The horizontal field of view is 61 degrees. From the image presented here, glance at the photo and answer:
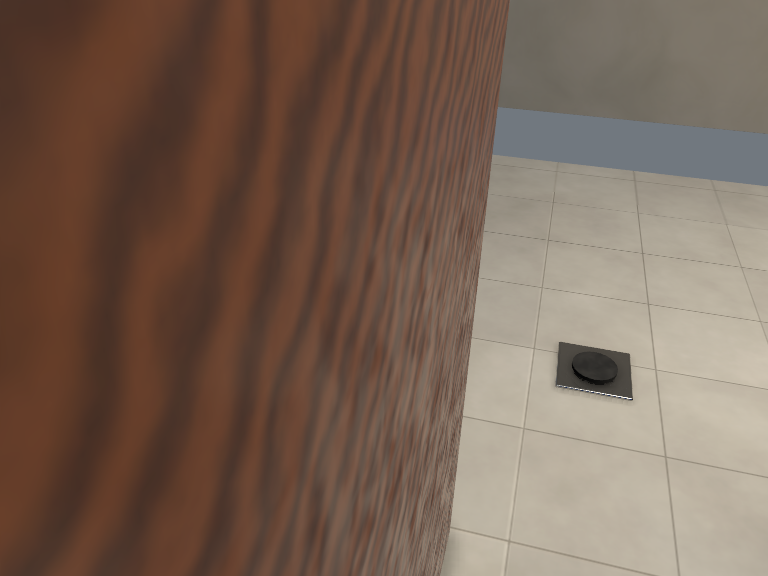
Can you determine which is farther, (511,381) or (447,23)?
(511,381)

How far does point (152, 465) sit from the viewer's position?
135 mm

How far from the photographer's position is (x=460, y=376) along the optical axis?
34.94 inches

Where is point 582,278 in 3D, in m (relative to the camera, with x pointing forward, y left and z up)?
(2.002, -0.604, 0.029)

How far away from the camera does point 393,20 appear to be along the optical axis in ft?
0.863

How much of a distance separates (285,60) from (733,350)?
1.828 m

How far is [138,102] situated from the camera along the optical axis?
0.112m

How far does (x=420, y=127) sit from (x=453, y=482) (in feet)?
2.835

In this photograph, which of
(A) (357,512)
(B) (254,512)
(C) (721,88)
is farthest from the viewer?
(C) (721,88)

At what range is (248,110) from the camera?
0.152 metres

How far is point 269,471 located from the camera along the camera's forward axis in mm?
205

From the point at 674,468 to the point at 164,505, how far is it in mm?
1443

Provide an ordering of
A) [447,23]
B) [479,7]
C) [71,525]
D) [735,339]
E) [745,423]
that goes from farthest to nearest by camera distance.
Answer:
[735,339]
[745,423]
[479,7]
[447,23]
[71,525]

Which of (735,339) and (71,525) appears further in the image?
(735,339)

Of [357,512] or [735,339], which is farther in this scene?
[735,339]

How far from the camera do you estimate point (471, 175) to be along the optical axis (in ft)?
2.058

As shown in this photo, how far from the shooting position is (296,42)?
17.2 cm

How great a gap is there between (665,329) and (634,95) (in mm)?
1769

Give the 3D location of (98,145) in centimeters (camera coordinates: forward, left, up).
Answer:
(10.3, 4.5, 2.2)

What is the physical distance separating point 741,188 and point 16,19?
290.0 centimetres

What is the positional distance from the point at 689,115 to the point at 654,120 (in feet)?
0.508

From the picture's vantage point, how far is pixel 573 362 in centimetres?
164.0

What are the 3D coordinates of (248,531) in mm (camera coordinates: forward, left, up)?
(195, 40, -72)
